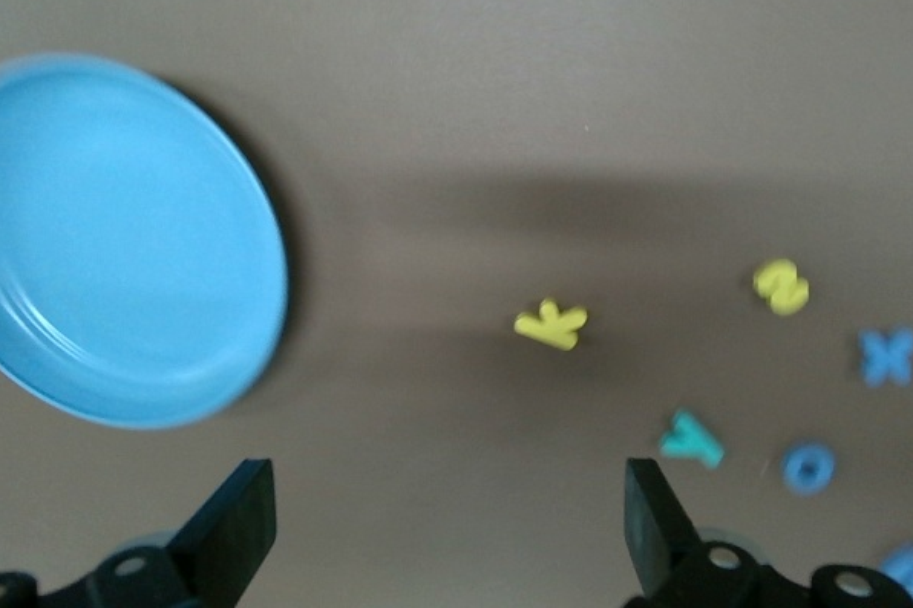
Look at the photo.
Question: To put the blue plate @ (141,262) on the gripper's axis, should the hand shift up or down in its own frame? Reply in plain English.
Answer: Move up.

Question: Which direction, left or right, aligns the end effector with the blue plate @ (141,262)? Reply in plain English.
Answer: My answer: left.

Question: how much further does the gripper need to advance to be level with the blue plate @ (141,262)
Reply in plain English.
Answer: That'd be 16.3 centimeters.

